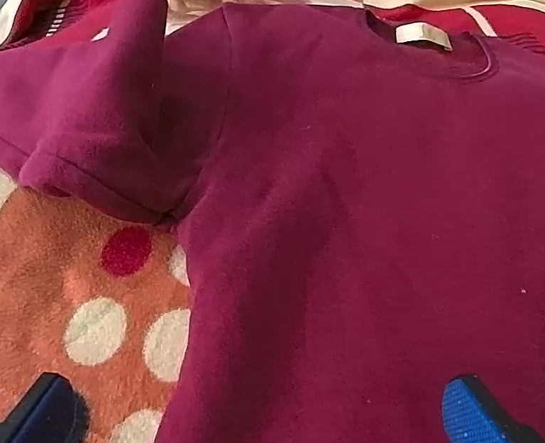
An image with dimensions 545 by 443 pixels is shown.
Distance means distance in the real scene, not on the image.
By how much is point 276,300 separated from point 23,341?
0.126m

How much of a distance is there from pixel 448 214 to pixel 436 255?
0.026 metres

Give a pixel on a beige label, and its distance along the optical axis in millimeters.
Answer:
[422, 34], 326 millimeters

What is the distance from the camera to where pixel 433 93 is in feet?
0.874

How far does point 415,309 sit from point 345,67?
16.9 cm

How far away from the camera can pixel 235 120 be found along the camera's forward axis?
25.3 centimetres

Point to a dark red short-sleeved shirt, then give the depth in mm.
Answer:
(404, 233), 209 mm

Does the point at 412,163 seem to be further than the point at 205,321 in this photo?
Yes

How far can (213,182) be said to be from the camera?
22.1 cm

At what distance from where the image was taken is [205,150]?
0.792 feet

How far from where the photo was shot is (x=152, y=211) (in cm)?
21.8

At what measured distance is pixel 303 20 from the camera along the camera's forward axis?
0.302 meters

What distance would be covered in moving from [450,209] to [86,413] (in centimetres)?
20.2

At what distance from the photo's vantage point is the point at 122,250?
0.222 metres

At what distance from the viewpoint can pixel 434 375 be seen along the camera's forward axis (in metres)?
0.165

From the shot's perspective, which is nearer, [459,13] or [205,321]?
[205,321]

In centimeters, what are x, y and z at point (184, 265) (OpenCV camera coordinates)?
(-4.5, 2.2, 21.9)

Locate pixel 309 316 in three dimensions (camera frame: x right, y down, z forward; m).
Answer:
(0.016, 0.042, 0.188)

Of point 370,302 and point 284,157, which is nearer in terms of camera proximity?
point 370,302
